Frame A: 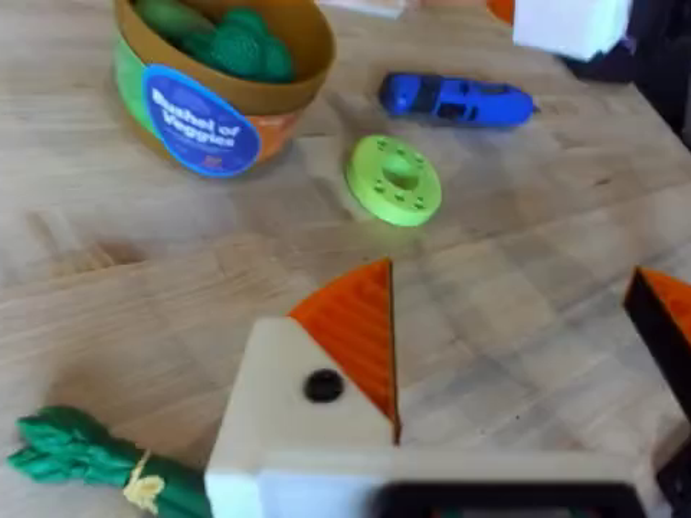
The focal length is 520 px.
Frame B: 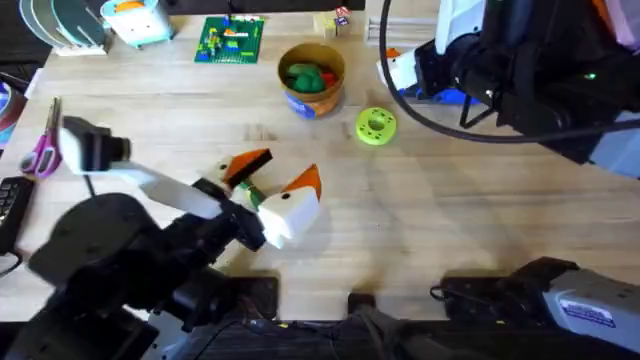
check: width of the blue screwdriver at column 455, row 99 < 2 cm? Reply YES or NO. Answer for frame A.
NO
